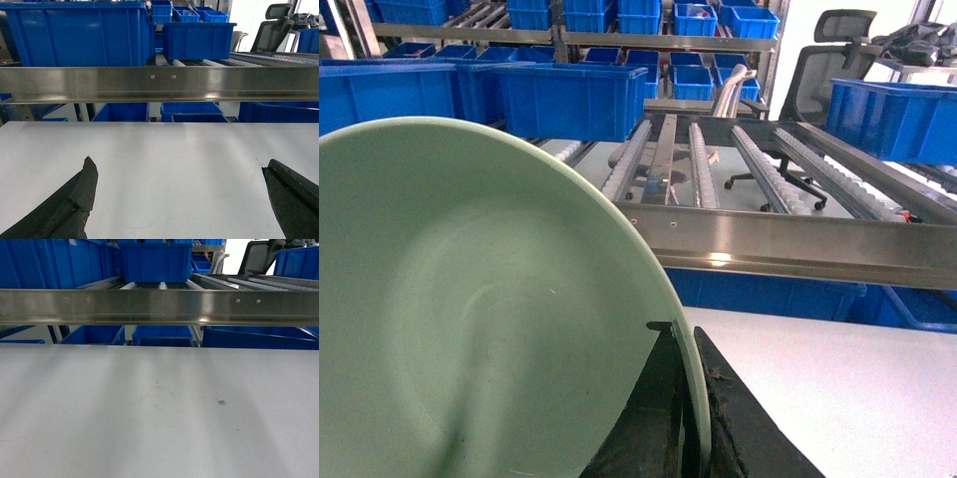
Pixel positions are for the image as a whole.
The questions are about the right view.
Next, the distance between the office chair at (828, 51) and the roller-rail shelf at (768, 169). (in cm) Reply in plain English.
=> Roughly 123.2 centimeters.
Which is farther from the spot the photo was taken from, the roller-rail shelf at (768, 169) or the white table at (858, 389)? Reply in plain English.
=> The roller-rail shelf, by depth.
What distance separates the office chair at (828, 51) from the camera? (in cm) Reply in plain English.
=> About 174.1 centimeters.
